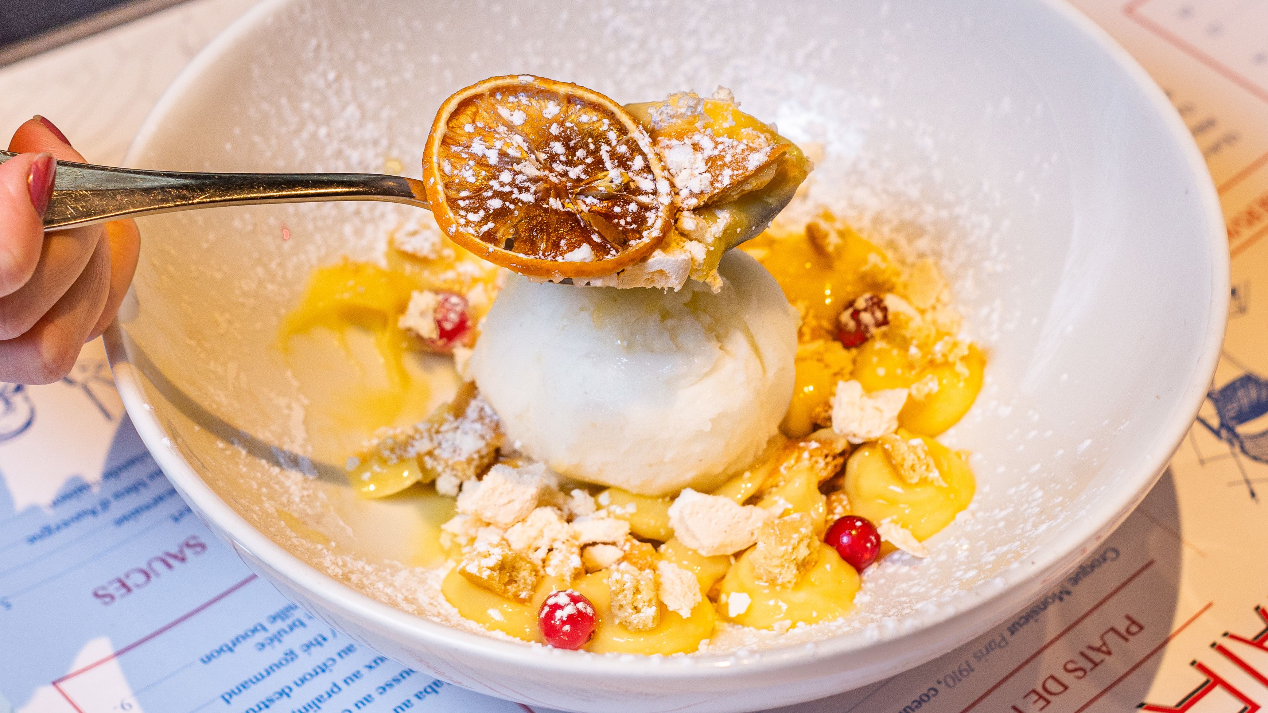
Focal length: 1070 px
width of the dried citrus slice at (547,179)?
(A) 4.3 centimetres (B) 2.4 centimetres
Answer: (A)
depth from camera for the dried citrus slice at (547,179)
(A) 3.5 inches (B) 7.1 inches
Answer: (B)
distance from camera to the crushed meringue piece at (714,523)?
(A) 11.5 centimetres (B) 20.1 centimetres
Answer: (B)
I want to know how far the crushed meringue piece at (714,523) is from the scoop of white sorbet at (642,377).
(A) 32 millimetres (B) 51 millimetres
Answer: (A)
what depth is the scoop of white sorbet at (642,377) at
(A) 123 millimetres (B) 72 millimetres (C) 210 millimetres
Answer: (C)
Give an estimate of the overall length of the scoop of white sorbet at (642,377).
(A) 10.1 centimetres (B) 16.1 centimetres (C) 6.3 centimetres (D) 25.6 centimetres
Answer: (C)
